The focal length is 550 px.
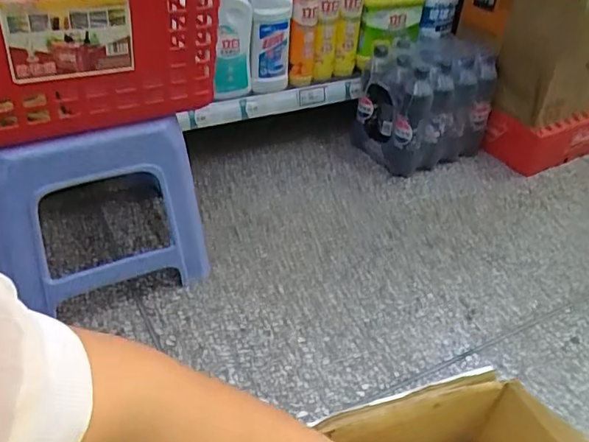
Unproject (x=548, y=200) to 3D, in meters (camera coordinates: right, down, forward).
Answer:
(0.547, -0.044, 1.190)

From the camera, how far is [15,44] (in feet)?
2.06

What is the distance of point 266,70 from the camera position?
1.13 m

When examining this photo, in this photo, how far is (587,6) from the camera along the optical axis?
3.580 ft

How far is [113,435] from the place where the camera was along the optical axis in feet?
0.74

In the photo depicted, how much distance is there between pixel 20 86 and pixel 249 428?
557 mm

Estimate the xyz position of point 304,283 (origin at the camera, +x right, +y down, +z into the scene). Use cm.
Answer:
(1.7, 10.4, 92.4)

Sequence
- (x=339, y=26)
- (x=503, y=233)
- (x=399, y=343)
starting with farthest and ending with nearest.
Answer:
(x=339, y=26) → (x=503, y=233) → (x=399, y=343)

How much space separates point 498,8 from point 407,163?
0.43 m

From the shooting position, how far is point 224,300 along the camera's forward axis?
88.2cm

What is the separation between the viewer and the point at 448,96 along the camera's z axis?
1195mm

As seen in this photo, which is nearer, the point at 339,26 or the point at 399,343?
the point at 399,343

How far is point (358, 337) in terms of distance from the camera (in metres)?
0.83

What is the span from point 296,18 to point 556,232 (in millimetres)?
680

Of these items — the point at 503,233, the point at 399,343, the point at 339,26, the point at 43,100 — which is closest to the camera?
the point at 43,100

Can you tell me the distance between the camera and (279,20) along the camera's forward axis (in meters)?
1.14

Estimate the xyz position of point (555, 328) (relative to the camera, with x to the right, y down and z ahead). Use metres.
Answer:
(0.411, 0.169, 0.872)

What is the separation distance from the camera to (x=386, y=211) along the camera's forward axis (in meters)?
1.10

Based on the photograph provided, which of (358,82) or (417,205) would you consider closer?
(417,205)

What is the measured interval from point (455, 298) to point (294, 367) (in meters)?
0.30

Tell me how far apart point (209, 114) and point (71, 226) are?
34.4 centimetres

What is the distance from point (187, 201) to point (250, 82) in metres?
0.36

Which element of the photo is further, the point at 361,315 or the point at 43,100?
the point at 361,315
